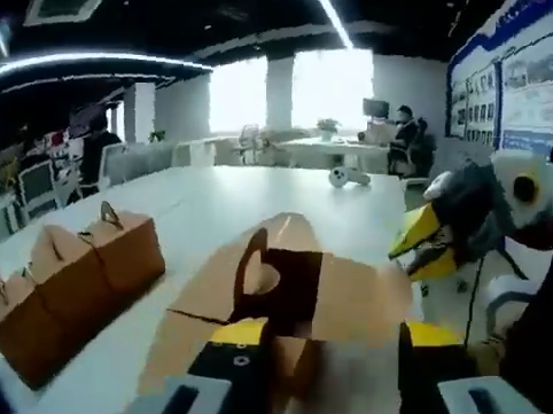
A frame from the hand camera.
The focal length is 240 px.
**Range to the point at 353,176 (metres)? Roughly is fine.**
0.75 metres

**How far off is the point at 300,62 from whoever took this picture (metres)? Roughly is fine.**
4.00 metres

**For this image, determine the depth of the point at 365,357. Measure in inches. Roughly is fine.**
7 inches

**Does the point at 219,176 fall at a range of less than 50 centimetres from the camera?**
nope

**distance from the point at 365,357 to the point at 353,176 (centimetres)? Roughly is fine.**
64 centimetres

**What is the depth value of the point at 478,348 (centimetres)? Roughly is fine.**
24 centimetres

